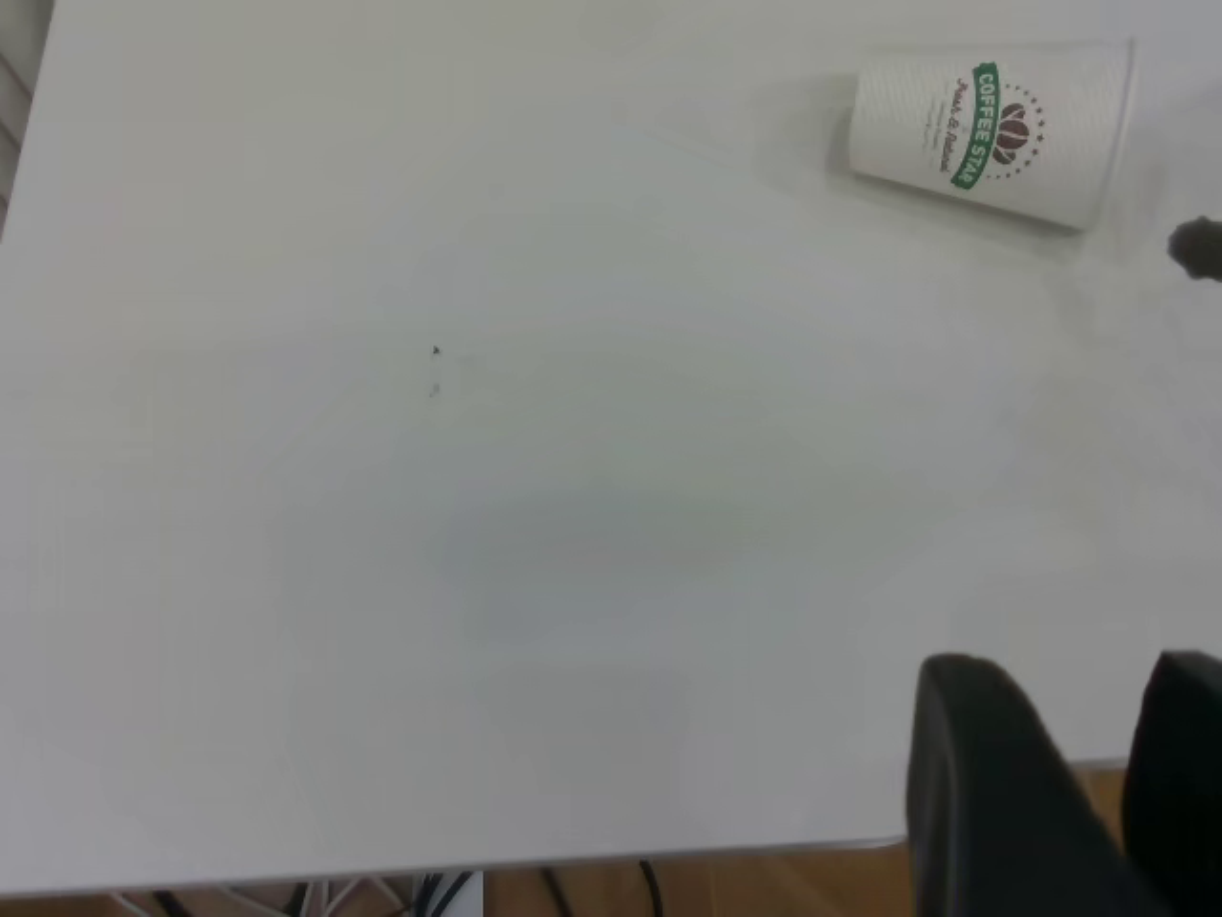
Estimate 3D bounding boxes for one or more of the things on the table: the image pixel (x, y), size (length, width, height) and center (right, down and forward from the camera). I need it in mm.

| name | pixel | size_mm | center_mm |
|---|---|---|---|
| white paper cup | [1037, 130] | [118, 54, 79] | [173, -152, 553] |

